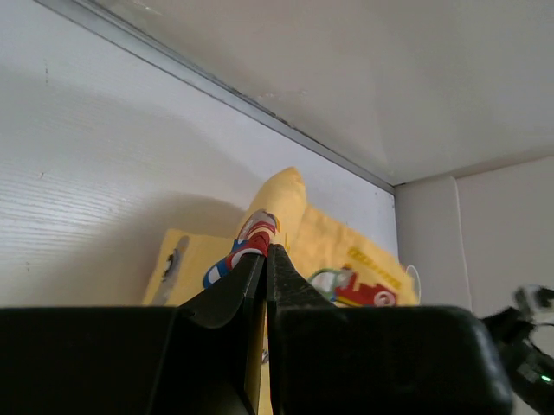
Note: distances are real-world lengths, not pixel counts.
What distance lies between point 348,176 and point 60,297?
22.76 inches

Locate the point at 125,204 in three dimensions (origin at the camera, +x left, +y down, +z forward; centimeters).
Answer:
(15.6, -0.8, 34.3)

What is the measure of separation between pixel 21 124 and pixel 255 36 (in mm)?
264

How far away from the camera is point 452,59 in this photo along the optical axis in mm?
451

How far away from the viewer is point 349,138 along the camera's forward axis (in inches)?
26.40

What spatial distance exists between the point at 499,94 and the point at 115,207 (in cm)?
58.0

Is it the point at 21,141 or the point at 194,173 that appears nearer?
the point at 21,141

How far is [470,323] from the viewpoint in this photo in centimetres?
3.4

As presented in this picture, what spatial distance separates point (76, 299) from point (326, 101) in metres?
0.437

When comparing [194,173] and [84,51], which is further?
[194,173]

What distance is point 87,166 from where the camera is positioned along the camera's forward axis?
0.320 m

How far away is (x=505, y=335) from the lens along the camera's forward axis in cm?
41.7

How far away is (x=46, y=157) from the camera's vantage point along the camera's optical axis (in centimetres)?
29.4

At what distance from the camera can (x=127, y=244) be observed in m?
0.338

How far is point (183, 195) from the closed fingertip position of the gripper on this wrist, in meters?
0.274

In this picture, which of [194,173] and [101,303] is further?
[194,173]

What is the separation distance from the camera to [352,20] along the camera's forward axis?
0.384 meters

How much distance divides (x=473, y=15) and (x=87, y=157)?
442mm

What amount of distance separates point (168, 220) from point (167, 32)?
0.725 feet

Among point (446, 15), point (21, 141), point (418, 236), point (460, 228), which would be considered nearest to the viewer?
point (21, 141)

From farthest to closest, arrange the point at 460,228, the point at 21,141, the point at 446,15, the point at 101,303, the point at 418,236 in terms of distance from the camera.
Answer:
the point at 418,236, the point at 460,228, the point at 446,15, the point at 101,303, the point at 21,141

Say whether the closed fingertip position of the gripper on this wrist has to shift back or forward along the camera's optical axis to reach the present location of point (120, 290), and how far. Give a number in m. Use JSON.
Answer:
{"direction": "forward", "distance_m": 0.176}

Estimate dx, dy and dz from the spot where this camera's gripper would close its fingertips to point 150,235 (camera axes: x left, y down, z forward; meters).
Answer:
(0.131, 0.008, 0.208)

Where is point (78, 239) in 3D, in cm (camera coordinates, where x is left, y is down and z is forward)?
(18.2, 2.5, 30.3)

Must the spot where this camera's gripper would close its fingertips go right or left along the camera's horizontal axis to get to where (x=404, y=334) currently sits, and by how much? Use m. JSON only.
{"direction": "right", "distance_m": 0.018}

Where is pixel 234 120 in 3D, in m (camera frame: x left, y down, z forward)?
(0.065, -0.132, 0.486)

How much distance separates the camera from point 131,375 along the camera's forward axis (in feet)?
0.098
